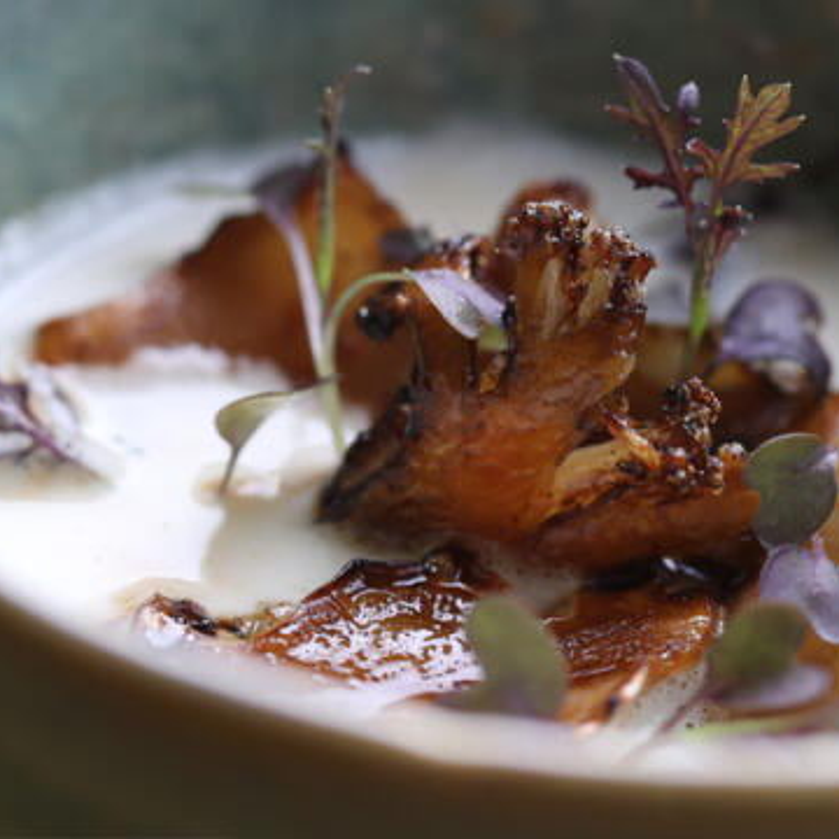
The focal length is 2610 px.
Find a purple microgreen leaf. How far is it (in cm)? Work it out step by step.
Position in the image: (702, 166)
Opposite edges: (691, 82), (691, 371)
Span in the image = 371 − 82 = 289 px
Actual span ≈ 2.7 cm
Distance = focal length × actual span / span in the image = 2610 × 2.7 / 289 = 24.4 cm
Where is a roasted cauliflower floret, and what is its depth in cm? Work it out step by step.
Position in the image: (541, 416)
Opposite edges: (369, 308), (751, 495)
Span in the image = √((751 − 369)² + (495 − 308)²) = 425 px
Actual span ≈ 3.8 cm
Distance = focal length × actual span / span in the image = 2610 × 3.8 / 425 = 23.3 cm
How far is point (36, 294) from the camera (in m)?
0.28
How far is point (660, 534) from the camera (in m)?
0.23
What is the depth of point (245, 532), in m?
0.24
